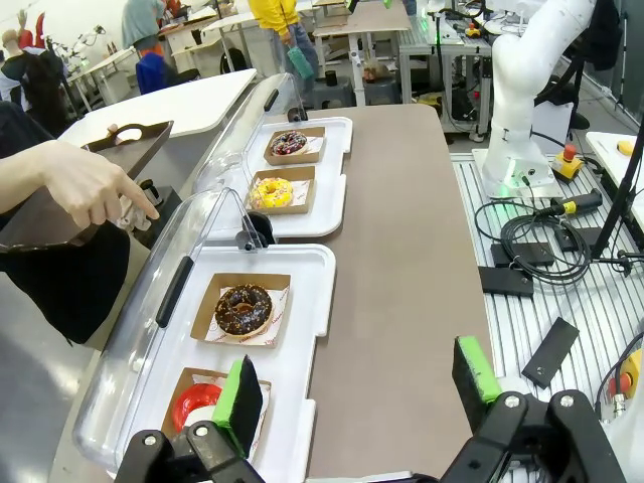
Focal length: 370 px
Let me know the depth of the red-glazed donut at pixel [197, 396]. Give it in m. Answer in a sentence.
The camera is separated from the red-glazed donut at pixel [197, 396] by 0.443 m.
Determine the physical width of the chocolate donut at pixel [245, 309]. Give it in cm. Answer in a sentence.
A gripper closing on the chocolate donut at pixel [245, 309] needs an opening of about 9.2 cm.
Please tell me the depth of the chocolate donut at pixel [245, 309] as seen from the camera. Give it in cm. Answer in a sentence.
The distance from the camera to the chocolate donut at pixel [245, 309] is 56.2 cm.
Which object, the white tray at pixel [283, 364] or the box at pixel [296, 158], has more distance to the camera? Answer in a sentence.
For the white tray at pixel [283, 364] versus the box at pixel [296, 158], the deeper object is the box.
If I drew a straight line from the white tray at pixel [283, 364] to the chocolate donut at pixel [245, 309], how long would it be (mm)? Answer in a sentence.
The distance from the white tray at pixel [283, 364] to the chocolate donut at pixel [245, 309] is 115 mm.
